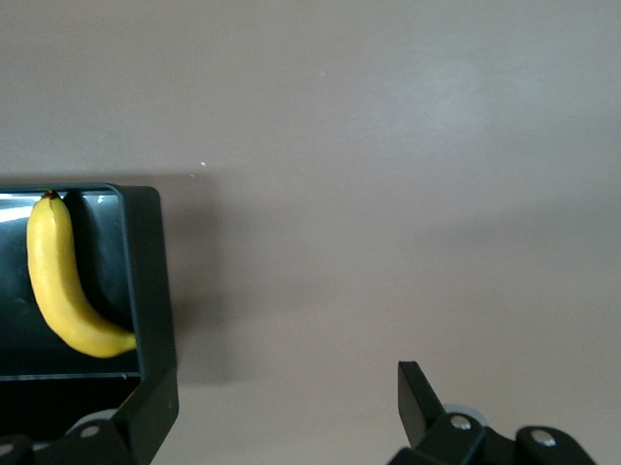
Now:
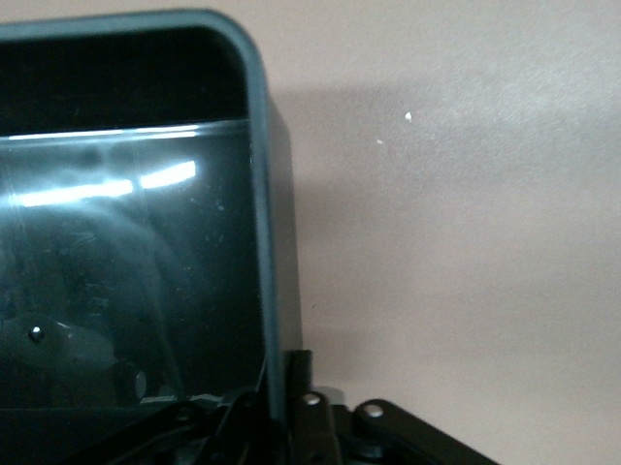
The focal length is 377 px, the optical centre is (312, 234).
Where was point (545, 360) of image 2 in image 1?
[282, 270]
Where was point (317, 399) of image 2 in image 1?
on the gripper
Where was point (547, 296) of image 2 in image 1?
[278, 240]
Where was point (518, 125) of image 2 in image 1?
[252, 165]
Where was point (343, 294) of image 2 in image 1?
[186, 246]
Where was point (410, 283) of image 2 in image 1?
[216, 238]
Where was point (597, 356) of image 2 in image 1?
[304, 266]
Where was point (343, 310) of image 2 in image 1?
[187, 253]
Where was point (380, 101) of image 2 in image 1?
[192, 157]
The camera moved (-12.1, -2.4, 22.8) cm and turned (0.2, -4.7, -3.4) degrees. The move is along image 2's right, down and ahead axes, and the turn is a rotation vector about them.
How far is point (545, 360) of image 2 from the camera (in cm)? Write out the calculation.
In image 1: (282, 270)
Lens distortion: small
Corrected for the turn = (282, 270) rotated by (-0.2, 4.7, 3.4) degrees = (311, 270)
Disparity in x = 311 - 545 = -234 px
Pixels from centre = 311 - 312 = -1 px
Depth = (focal length * move right - pixels from centre * move ahead) / disparity = (377 * (-12.1) - (-1) * 22.8) / (-234) = (-4561.7 - (-22.8)) / (-234) = -4538.9 / (-234) = 19.4 cm
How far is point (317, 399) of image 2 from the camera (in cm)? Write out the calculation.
In image 1: it moves with the camera, so can't triangulate
Estimated depth ≈ 11.6 cm
